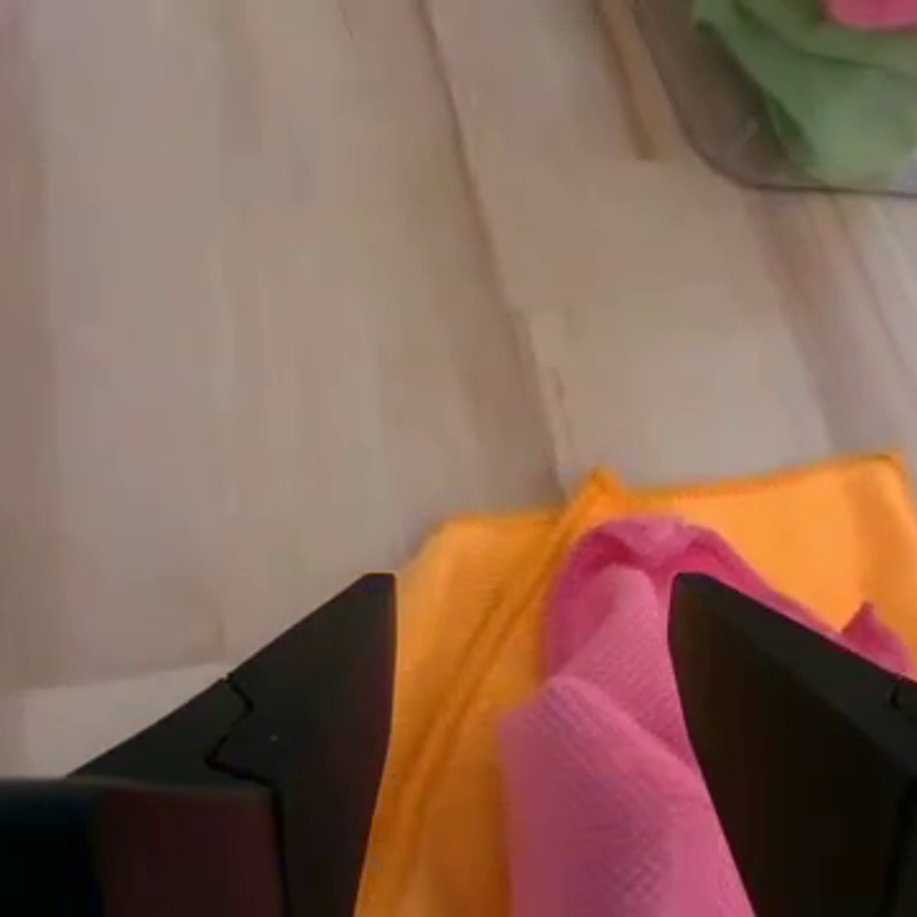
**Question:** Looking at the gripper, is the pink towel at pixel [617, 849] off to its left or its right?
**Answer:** Going by the photo, right.

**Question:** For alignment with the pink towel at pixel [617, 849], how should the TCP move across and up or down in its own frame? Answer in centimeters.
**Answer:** Shift 1.3cm right and 5.0cm down.

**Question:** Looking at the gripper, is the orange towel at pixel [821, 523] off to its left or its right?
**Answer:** Going by the photo, right.

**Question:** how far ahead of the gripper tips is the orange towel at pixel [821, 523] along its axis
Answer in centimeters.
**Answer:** 13.9cm more.

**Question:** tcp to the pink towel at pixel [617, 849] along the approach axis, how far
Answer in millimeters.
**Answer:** 7mm forward.

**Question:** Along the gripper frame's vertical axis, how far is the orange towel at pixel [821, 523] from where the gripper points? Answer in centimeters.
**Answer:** Move the gripper 5.3cm down.

